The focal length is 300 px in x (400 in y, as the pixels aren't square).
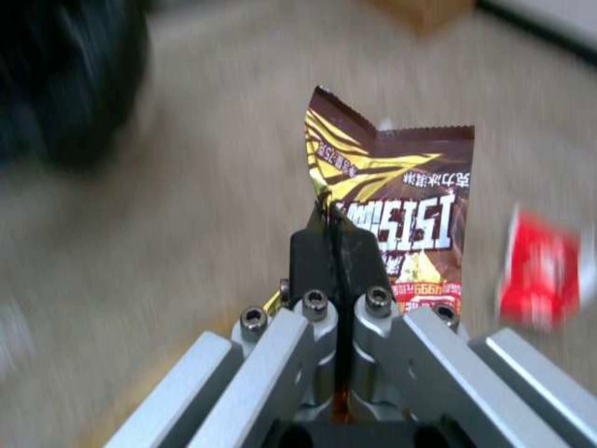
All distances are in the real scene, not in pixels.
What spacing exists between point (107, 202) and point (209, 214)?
0.488ft

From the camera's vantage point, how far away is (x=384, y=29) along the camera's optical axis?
84.6cm

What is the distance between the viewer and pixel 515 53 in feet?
2.768

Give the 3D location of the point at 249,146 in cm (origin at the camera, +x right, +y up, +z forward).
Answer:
(-8.8, 10.4, 53.3)

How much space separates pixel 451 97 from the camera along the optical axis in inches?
27.13

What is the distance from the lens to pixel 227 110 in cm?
58.3

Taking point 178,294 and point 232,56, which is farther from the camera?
point 232,56

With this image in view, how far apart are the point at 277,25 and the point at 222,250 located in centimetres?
56.4

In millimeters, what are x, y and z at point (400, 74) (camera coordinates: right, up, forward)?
(240, 271, 721)

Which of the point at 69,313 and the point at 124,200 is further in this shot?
the point at 124,200

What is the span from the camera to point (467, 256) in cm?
45.1

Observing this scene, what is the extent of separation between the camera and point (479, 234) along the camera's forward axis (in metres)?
0.479

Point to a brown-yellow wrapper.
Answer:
(398,205)

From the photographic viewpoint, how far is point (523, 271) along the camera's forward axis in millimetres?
408

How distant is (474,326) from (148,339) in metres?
0.400

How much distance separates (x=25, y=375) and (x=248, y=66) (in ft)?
1.805

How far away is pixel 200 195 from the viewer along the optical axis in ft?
1.522

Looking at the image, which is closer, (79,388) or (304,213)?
(79,388)
